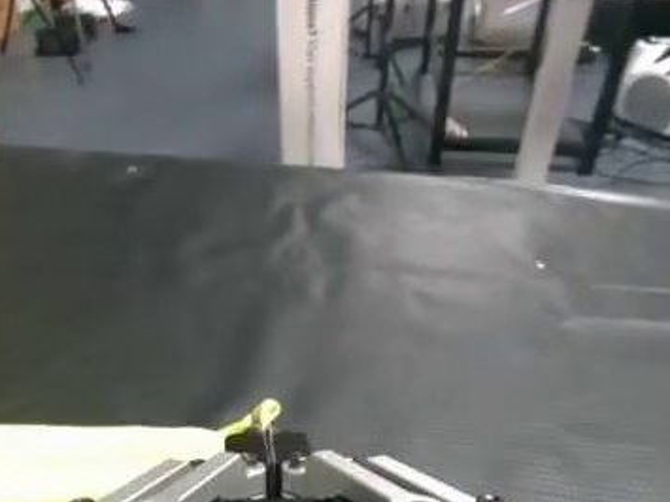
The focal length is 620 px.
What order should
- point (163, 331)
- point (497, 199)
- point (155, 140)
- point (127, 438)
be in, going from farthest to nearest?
point (155, 140) > point (497, 199) > point (163, 331) > point (127, 438)

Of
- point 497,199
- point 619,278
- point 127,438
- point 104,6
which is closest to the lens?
point 127,438

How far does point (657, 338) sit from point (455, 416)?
0.117m

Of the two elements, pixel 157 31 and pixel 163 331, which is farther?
pixel 157 31

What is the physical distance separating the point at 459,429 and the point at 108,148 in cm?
237.8

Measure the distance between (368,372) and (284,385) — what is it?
0.041 m

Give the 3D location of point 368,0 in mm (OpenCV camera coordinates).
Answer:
(160, -1318, 3457)

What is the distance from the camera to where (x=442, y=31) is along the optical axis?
335.6 centimetres

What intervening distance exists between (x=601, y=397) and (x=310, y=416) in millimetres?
128

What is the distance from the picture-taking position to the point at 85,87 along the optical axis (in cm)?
296.5

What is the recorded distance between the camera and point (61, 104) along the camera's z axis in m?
2.772

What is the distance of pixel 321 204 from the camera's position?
42.0 cm

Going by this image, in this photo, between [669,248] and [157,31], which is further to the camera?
[157,31]

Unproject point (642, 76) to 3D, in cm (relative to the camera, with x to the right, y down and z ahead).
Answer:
(107.6, -61.4, 245.7)

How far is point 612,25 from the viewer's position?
3383 millimetres

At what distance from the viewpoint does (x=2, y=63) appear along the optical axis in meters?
3.271

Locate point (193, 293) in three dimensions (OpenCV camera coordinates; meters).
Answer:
(-0.079, 0.024, 0.337)

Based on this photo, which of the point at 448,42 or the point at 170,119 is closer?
the point at 448,42

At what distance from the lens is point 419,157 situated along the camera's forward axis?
7.500 feet

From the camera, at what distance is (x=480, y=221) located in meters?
0.410

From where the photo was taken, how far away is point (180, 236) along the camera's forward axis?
384 mm

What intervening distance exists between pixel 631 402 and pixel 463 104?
2615mm

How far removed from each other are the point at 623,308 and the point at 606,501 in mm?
125
